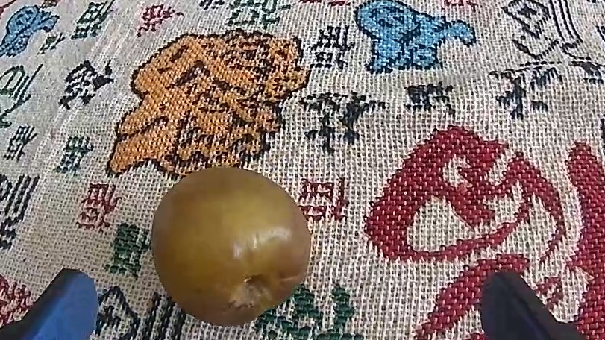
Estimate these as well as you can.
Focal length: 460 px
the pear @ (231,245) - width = 4.6cm
